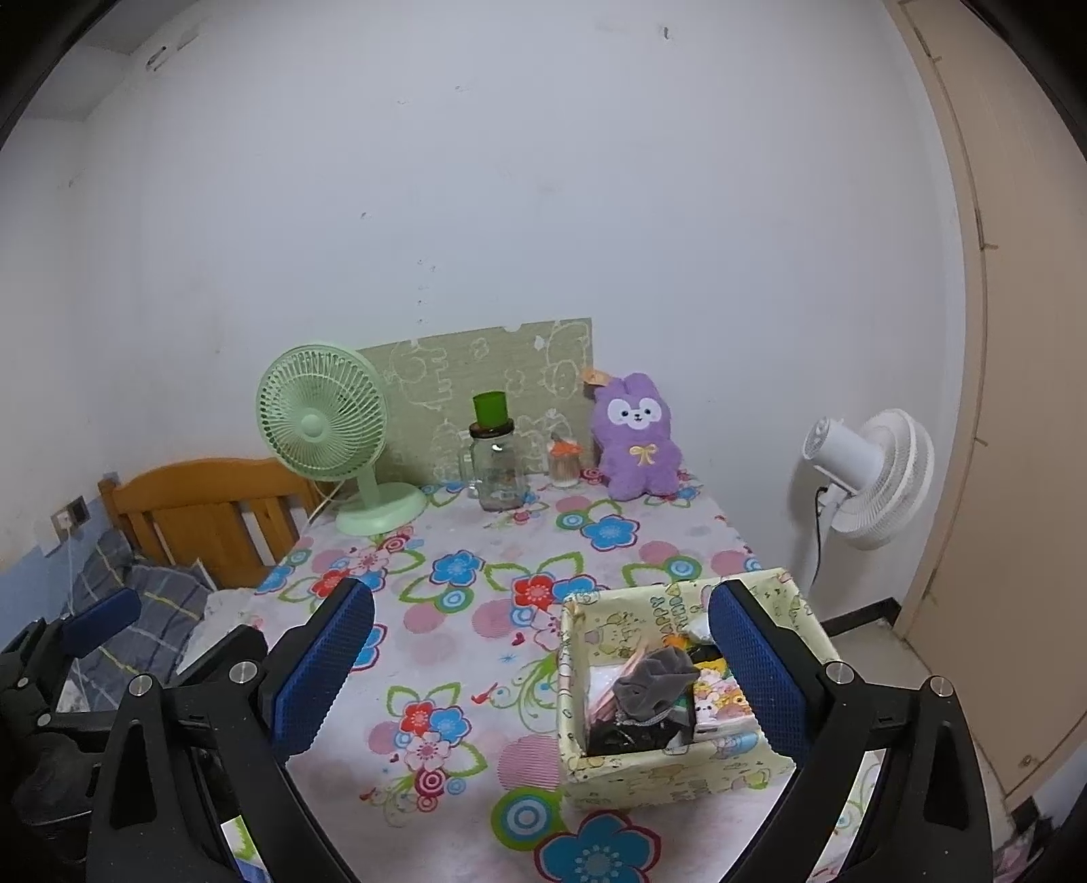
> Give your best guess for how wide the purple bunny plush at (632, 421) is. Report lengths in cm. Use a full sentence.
The physical width of the purple bunny plush at (632, 421) comes out to 12.0cm.
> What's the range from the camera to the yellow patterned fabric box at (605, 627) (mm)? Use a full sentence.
The depth of the yellow patterned fabric box at (605, 627) is 329mm.
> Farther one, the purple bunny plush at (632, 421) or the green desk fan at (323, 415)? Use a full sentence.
As for the purple bunny plush at (632, 421) and the green desk fan at (323, 415), the farther away is the purple bunny plush.
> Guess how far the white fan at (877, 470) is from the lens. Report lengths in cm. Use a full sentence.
Relative to the camera, the white fan at (877, 470) sits at a depth of 59.1cm.
